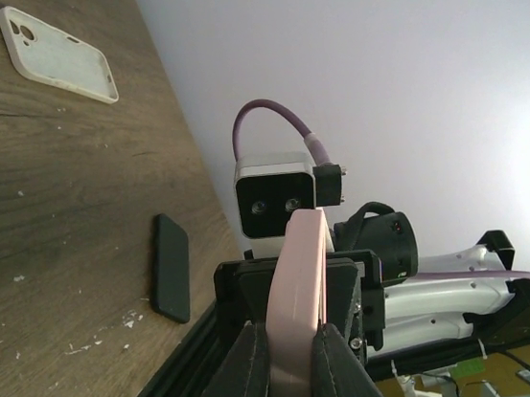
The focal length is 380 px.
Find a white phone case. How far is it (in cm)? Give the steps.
Location: (48, 55)
Edge pixels: (3, 34), (116, 89)
Size in the image = sqrt((116 - 3)**2 + (89 - 34)**2) = 126 px
Real size ~ 15.2 cm
Distance from the camera = focal length * real size / size in the image = 380 * 15.2 / 126 = 45.8 cm
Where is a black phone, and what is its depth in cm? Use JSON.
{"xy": [170, 299], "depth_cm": 47.3}
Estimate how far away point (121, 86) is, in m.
0.555
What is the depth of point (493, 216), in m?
0.746
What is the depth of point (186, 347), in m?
0.485
